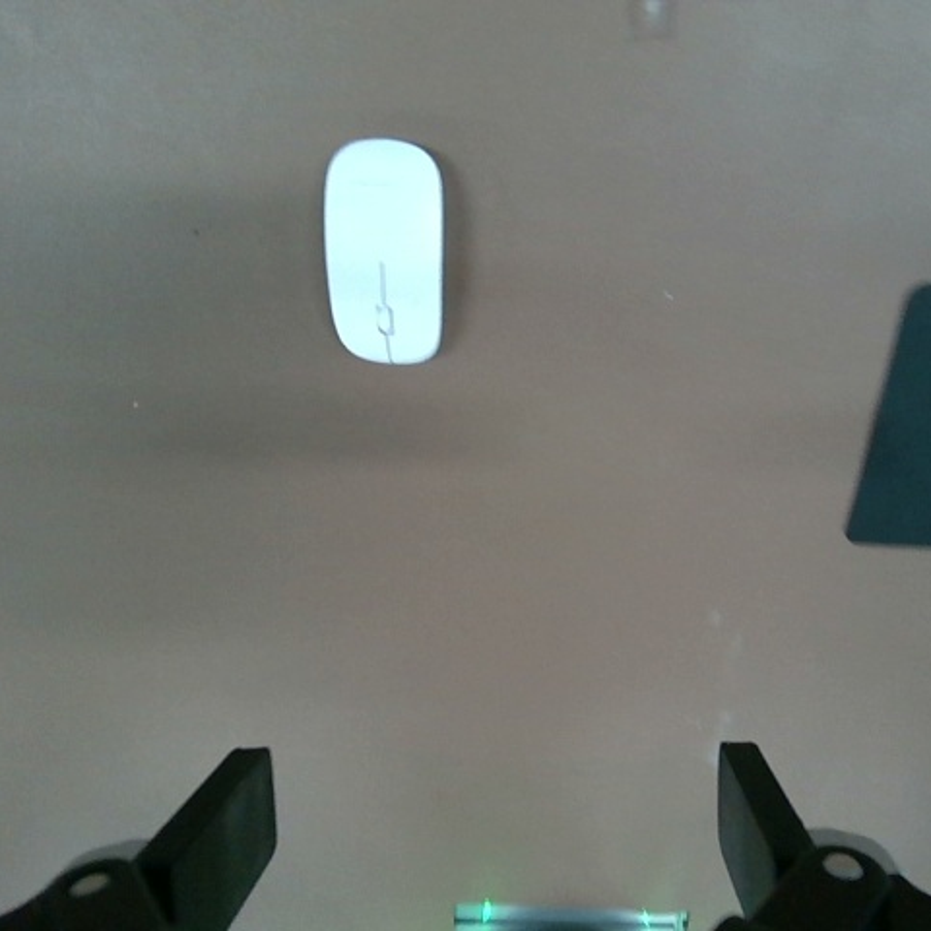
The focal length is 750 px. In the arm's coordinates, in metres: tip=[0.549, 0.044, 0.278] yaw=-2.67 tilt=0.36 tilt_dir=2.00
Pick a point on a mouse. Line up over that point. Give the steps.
Mouse: pixel (385, 278)
Going straight down, the gripper lands at: (534, 363)
Gap right in the image: about -0.075 m
Gap up in the image: about 0.052 m
Image right, in the arm's axes = (cos(yaw), sin(yaw)) = (cos(-2.67), sin(-2.67)) = (-0.891, -0.454)
Image up, in the arm's axes = (-sin(yaw), cos(yaw)) = (0.454, -0.891)
Move = gap right * image right + gap up * image up = -0.075 * (-0.891, -0.454) + 0.052 * (0.454, -0.891) = (0.090, -0.012) m
New position = tip + move = (0.549, 0.044) + (0.090, -0.012) = (0.639, 0.032) m
Distance to move = sqrt(0.090^2 + (-0.012)^2) = 0.091 m
Lined up before the move (within 0.02 m)? 0.091 >= 0.02, so no
